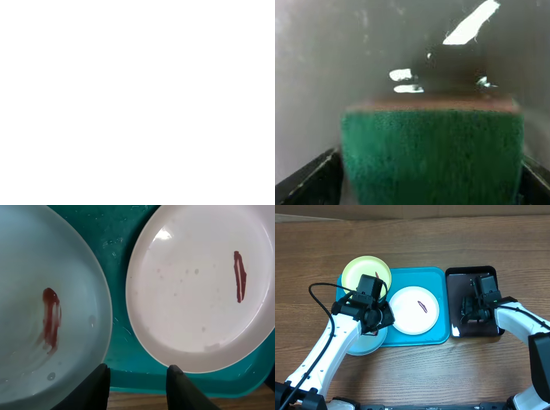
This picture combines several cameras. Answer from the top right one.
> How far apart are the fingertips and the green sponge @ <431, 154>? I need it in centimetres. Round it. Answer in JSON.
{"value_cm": 3}
